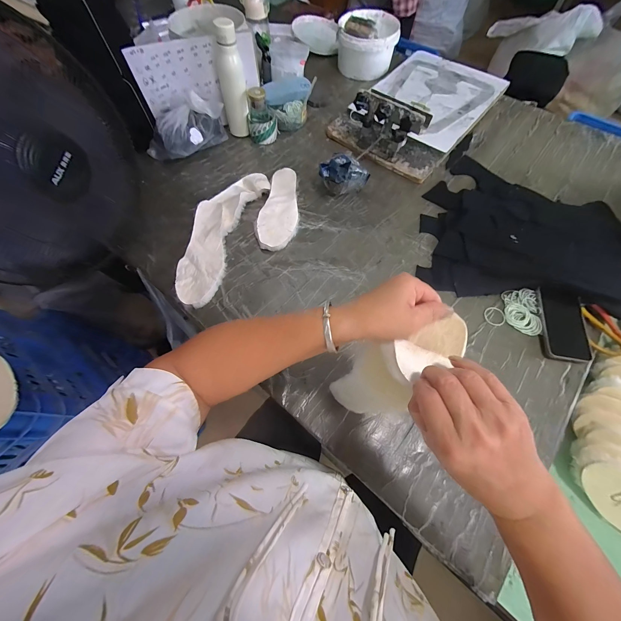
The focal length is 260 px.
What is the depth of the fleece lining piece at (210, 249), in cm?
62.4
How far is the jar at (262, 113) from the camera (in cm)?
76.8
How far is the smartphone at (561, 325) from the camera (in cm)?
52.2
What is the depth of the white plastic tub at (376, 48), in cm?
93.5
